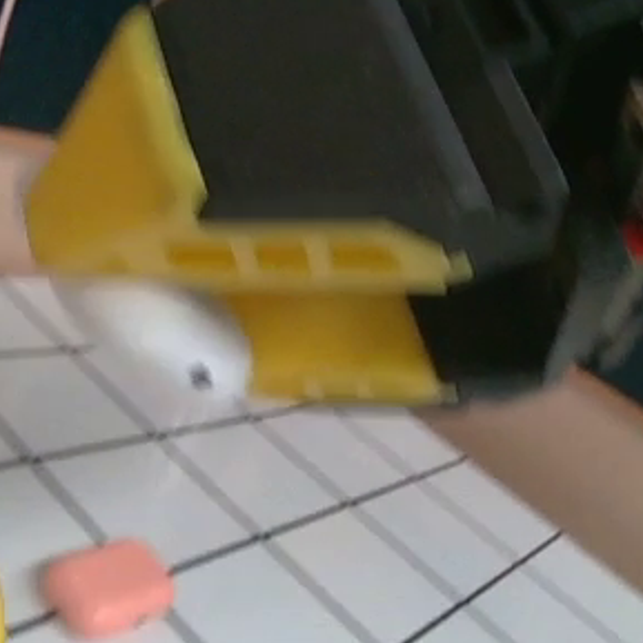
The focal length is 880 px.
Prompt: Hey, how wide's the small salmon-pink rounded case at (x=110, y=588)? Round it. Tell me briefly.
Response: It's about 2 in across.

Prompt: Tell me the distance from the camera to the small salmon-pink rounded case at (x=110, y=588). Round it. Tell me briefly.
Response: Roughly 16 in.

